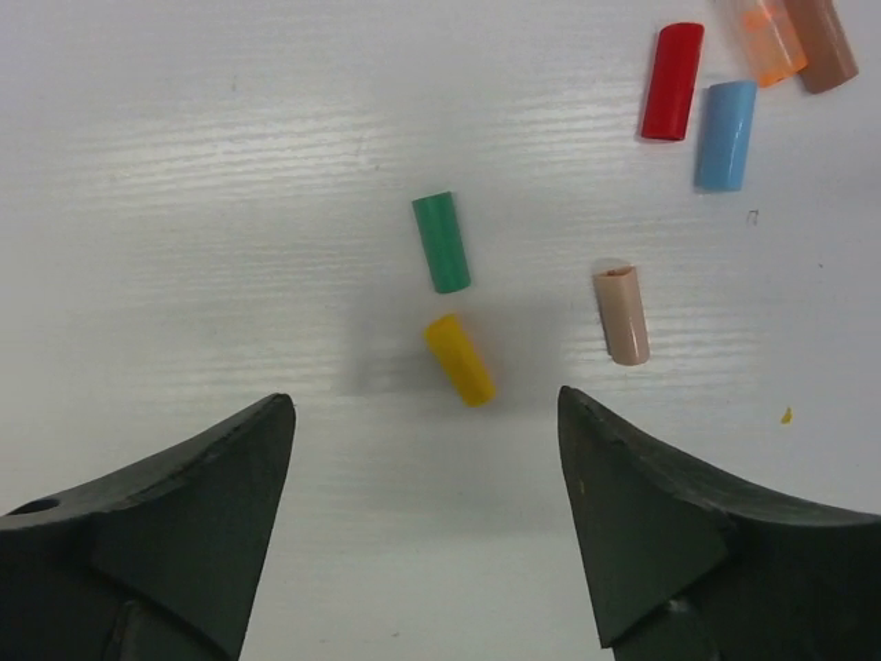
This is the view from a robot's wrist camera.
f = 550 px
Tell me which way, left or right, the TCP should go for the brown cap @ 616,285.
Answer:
Right
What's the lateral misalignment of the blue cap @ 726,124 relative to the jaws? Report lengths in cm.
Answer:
Right: 9 centimetres
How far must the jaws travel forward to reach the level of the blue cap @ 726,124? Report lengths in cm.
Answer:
~7 centimetres
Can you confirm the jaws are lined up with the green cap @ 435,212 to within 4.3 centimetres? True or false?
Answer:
True
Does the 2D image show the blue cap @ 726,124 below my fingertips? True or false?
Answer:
False
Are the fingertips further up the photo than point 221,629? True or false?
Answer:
True
